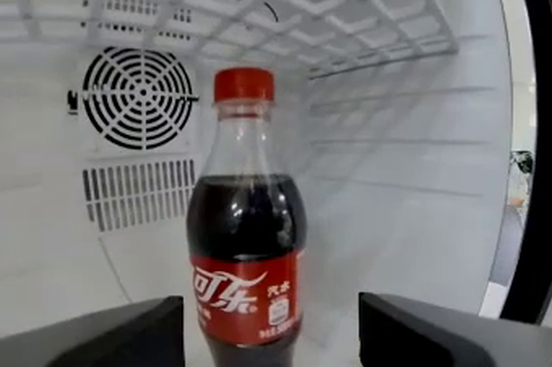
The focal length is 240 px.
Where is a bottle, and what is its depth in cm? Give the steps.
Position in the image: (245, 220)
Opposite edges: (190, 252), (299, 252)
Apparent size = 299 - 190 = 109 px
Real size: about 5.5 cm
Distance = focal length * real size / apparent size = 240 * 5.5 / 109 = 12.1 cm
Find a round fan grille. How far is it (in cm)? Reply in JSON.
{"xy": [140, 99], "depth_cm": 15.8}
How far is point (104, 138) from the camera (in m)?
0.149
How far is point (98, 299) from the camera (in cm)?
15.7
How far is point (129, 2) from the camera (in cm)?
14.9
